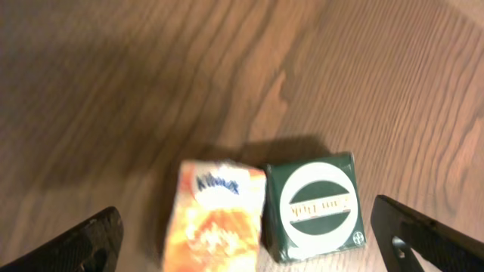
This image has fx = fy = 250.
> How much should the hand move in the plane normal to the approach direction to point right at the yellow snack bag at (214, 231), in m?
Left: 0.015 m, then down: 0.039 m.
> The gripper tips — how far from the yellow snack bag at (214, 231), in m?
~0.054 m.
